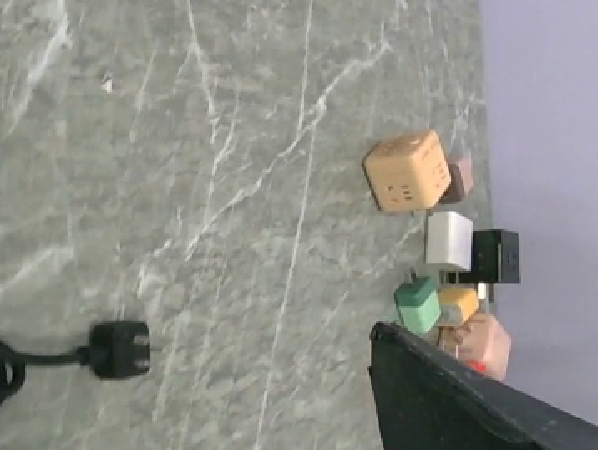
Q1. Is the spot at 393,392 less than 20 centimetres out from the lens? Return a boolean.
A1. True

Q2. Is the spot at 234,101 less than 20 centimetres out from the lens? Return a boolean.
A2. False

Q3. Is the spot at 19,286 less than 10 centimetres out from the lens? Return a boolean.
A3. False

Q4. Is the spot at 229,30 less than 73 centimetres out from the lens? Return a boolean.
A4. True

